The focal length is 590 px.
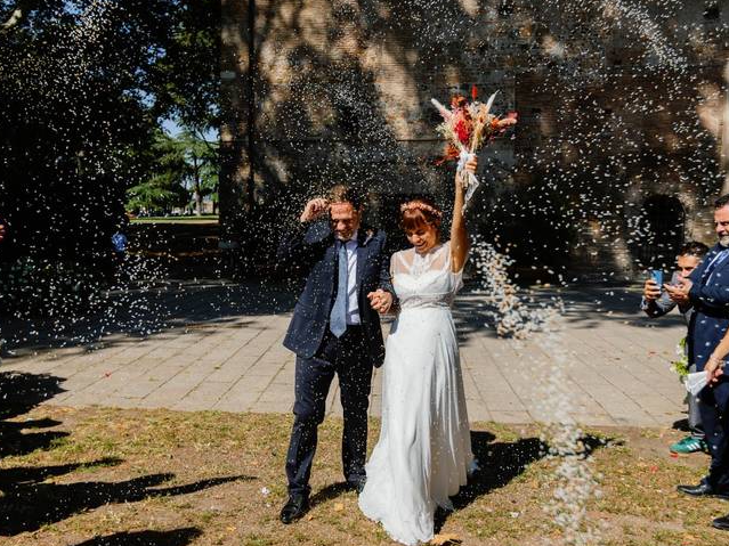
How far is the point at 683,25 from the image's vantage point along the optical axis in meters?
17.5

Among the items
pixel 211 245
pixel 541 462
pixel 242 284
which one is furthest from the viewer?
pixel 211 245

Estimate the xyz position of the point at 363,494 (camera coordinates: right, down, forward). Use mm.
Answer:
(-12, 1531, 4182)

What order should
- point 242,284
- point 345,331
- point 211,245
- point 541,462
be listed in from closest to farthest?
point 345,331, point 541,462, point 242,284, point 211,245

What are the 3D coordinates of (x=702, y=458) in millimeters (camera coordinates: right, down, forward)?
(2895, 1589, 5241)

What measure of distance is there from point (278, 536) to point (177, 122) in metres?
27.6

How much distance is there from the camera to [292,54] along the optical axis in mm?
18851

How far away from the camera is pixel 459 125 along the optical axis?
4.19m

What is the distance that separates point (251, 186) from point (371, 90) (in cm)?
495

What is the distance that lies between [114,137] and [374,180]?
9957 mm

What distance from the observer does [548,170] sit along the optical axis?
18379mm

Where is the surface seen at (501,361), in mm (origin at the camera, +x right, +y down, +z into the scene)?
(1919, 1243, 8453)

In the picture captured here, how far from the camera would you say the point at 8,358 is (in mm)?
8428

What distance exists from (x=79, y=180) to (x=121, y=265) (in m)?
3.53

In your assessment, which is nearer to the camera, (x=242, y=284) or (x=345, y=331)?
(x=345, y=331)

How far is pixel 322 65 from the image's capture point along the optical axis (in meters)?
18.8

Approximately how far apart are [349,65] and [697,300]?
16.1 meters

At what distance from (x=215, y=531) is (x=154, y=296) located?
459 inches

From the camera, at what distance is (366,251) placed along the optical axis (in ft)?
13.8

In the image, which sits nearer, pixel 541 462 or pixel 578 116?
pixel 541 462

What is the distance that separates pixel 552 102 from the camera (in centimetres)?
1820

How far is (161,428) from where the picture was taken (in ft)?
19.2

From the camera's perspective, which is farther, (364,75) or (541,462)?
(364,75)
